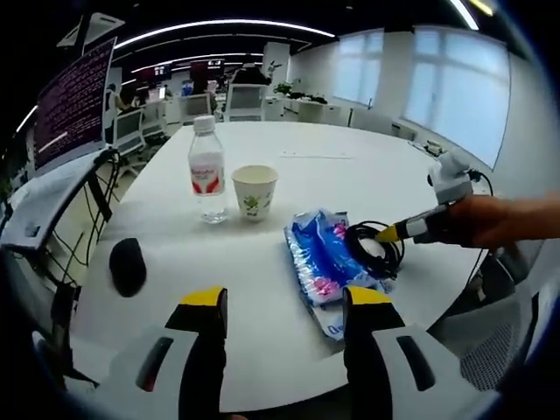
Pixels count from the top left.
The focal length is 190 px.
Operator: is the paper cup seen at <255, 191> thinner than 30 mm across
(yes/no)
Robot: No
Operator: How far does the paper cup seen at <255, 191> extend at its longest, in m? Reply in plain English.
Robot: Tip to tip, the paper cup seen at <255, 191> measures about 0.096 m.
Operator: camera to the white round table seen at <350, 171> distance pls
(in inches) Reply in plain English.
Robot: From the viewpoint of this photo, the white round table seen at <350, 171> is 21.8 in away.
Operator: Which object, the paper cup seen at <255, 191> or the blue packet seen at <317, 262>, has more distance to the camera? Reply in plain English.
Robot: Looking at the paper cup seen at <255, 191> and the blue packet seen at <317, 262>, the one further back is the paper cup.
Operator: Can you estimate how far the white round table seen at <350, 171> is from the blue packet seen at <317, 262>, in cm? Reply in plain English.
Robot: The 3D distance between the blue packet seen at <317, 262> and the white round table seen at <350, 171> comes to 40.6 cm.
